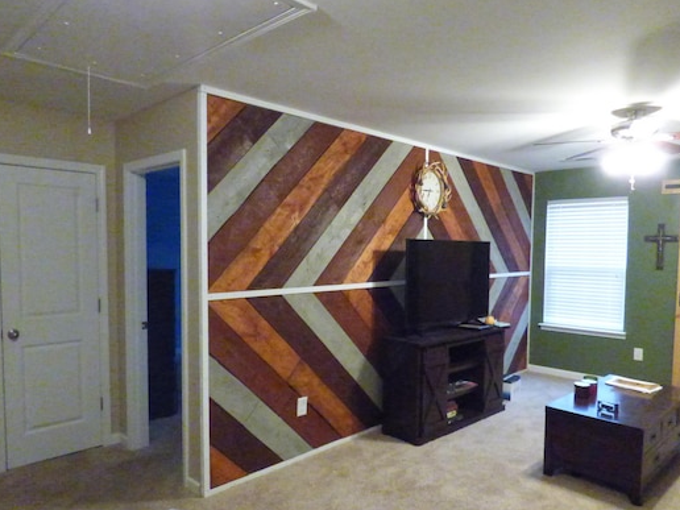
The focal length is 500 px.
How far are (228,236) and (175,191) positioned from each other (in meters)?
2.57

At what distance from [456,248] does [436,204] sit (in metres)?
0.50

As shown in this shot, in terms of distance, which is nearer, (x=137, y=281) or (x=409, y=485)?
(x=409, y=485)

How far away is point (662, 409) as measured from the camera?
3.10 metres

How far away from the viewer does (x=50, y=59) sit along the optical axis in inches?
94.8

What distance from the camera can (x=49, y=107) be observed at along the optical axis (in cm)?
336

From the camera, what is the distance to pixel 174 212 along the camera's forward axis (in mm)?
5330

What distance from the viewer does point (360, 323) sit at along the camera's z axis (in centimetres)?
383

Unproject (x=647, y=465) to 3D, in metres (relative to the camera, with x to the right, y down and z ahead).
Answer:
(1.81, 1.24, 2.84)

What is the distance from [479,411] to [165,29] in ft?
12.0

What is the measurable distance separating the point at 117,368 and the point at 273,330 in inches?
53.5

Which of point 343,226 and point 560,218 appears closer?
point 343,226

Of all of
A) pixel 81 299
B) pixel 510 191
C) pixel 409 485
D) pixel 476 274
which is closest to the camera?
pixel 409 485

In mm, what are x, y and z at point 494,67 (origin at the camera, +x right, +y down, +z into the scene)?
(776, -932, 2527)

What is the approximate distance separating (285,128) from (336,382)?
1822mm

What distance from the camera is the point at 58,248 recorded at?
3.47m

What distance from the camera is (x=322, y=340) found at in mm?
3542

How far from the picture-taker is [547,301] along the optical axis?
5.81 m

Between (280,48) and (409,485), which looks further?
(409,485)

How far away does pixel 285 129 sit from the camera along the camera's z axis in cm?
330

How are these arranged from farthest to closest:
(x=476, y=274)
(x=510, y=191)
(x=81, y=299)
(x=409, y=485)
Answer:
(x=510, y=191) → (x=476, y=274) → (x=81, y=299) → (x=409, y=485)

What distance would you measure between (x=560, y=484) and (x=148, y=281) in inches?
135

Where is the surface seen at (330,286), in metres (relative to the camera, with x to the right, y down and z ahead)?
(-0.07, 0.23, 3.61)
